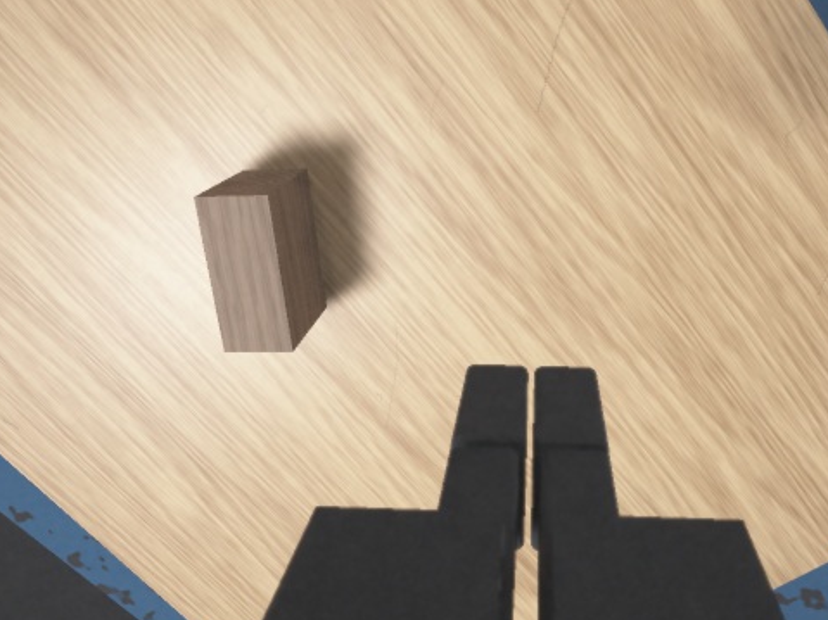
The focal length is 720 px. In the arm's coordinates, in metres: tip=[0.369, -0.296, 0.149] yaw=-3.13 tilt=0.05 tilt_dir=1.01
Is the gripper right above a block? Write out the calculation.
Block: at (261, 259)
Going straight down, the gripper lands at: (546, 210)
Error right in the picture: about -0.078 m
Error up in the picture: about -0.007 m
Picture right, in the arm's axes = (cos(yaw), sin(yaw)) = (cos(-3.13), sin(-3.13)) = (-1.000, -0.012)
Picture up, in the arm's axes = (-sin(yaw), cos(yaw)) = (0.012, -1.000)
Move = error right * picture right + error up * picture up = -0.078 * (-1.000, -0.012) + (-0.007) * (0.012, -1.000) = (0.078, 0.008) m
New position = tip + move = (0.369, -0.296) + (0.078, 0.008) = (0.447, -0.288) m
Length of the move = sqrt(0.078^2 + 0.008^2) = 0.078 m
Lined up (within 0.02 m)? 0.078 >= 0.02, so no
